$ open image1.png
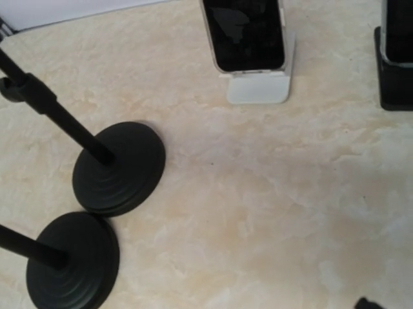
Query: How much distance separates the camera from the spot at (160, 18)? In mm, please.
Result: approx. 493 mm
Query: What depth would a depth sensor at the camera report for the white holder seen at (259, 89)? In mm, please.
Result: approx. 339 mm
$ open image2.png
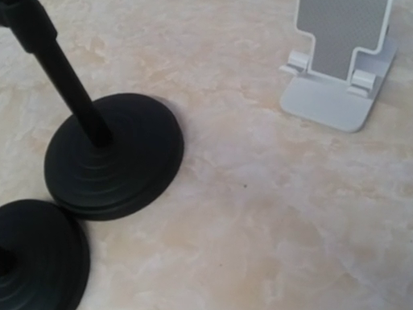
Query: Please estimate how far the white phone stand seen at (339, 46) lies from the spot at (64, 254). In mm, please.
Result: approx. 234 mm
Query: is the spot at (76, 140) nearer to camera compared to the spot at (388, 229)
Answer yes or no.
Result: no
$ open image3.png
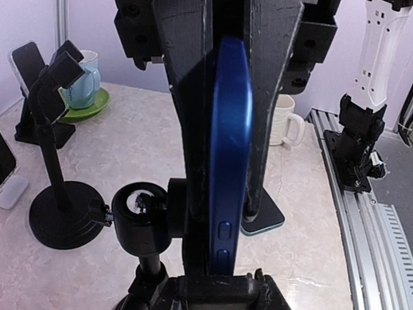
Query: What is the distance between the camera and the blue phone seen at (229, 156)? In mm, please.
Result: approx. 59 mm
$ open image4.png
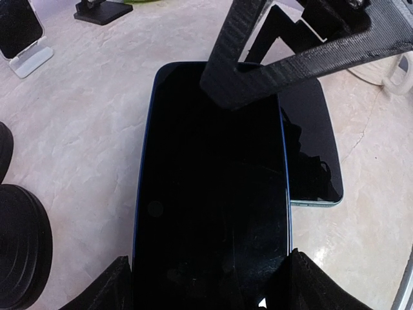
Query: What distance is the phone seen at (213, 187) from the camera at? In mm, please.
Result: approx. 101 mm
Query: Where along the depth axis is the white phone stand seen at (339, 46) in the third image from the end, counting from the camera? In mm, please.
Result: approx. 271 mm
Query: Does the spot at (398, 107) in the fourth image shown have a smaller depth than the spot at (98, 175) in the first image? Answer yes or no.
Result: yes
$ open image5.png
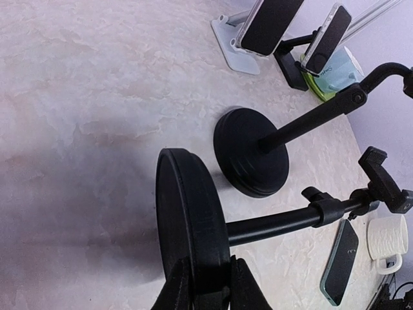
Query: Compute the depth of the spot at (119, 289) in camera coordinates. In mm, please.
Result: approx. 146 mm
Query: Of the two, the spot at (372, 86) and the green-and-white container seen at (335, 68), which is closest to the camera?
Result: the spot at (372, 86)
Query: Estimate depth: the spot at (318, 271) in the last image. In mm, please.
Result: approx. 273 mm
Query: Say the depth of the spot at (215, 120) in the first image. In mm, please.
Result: approx. 347 mm
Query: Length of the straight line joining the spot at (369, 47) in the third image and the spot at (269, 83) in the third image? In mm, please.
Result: approx. 404 mm
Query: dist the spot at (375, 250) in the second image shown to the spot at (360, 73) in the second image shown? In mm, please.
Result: approx. 123 mm
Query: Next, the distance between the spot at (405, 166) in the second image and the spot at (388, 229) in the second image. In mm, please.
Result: approx. 50 mm
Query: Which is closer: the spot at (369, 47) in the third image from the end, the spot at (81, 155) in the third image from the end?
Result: the spot at (369, 47) in the third image from the end
